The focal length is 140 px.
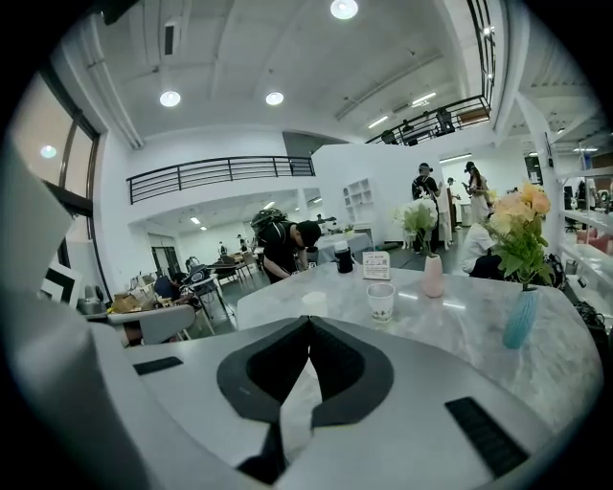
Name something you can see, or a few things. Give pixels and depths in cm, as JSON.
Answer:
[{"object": "patterned cup", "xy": [382, 301], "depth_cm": 31.0}, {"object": "white cup", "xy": [315, 303], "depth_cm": 38.2}]

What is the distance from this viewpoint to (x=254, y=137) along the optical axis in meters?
4.04

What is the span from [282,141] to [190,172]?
328.3 centimetres

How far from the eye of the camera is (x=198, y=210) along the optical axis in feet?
12.14

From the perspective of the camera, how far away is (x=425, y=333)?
9.70 inches

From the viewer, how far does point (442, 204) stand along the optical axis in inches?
91.28

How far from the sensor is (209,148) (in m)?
3.32

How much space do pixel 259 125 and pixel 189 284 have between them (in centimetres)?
524.4

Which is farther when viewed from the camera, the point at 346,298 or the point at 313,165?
the point at 313,165

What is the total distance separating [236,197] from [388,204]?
4130mm

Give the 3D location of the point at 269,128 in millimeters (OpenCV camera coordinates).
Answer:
(-1445, -4233, 4205)

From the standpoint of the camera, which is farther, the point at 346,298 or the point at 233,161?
the point at 233,161

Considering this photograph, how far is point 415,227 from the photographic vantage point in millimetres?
358

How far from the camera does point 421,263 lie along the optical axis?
212.5 centimetres

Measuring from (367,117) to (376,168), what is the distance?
374.9 cm

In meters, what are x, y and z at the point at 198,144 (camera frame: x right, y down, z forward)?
(-3.338, -3.074, 3.154)

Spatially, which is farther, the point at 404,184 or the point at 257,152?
the point at 257,152

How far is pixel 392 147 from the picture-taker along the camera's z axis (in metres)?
2.82
